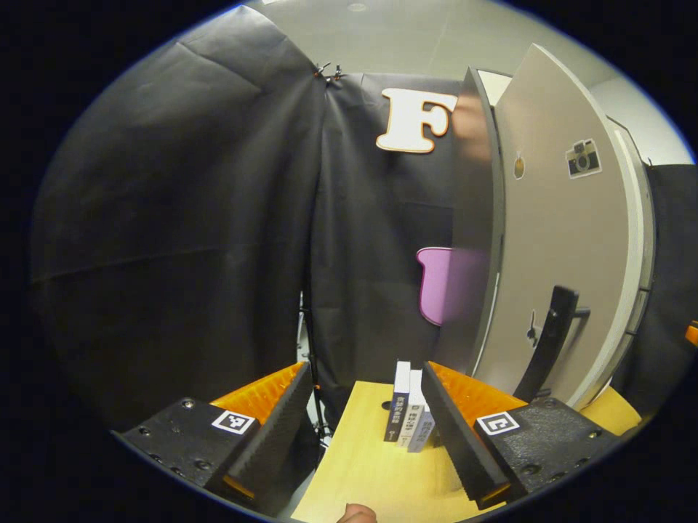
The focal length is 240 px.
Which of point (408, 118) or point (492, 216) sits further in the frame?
point (408, 118)

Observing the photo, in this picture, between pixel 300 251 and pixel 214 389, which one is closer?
pixel 214 389

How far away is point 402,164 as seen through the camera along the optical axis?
623 millimetres

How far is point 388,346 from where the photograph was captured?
28.49 inches

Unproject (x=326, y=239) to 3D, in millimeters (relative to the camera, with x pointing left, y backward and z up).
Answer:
(66, -663, 72)

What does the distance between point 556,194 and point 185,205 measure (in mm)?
471

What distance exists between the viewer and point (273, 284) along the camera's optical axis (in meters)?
0.501

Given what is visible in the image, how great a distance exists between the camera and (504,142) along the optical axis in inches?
10.48

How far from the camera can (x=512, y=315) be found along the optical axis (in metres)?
0.261

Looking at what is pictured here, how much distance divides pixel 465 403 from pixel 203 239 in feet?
1.228

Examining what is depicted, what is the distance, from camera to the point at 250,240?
397mm

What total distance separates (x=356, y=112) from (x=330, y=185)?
324mm

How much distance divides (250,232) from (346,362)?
1.950ft

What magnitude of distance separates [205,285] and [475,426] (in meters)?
0.376

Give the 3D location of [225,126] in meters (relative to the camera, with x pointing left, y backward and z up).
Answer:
(0.218, -0.289, 0.260)

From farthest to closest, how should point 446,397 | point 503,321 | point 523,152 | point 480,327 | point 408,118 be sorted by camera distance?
point 408,118, point 480,327, point 503,321, point 523,152, point 446,397

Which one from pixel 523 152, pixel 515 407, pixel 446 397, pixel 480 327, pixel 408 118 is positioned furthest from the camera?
pixel 408 118

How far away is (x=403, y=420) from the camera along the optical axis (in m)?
0.414

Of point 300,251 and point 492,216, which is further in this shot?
point 300,251

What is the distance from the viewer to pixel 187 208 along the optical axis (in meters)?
0.270

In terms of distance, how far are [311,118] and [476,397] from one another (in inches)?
29.27

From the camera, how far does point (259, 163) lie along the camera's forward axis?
0.390 metres

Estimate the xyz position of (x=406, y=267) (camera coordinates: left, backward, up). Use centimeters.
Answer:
(-17.3, -68.1, -2.1)
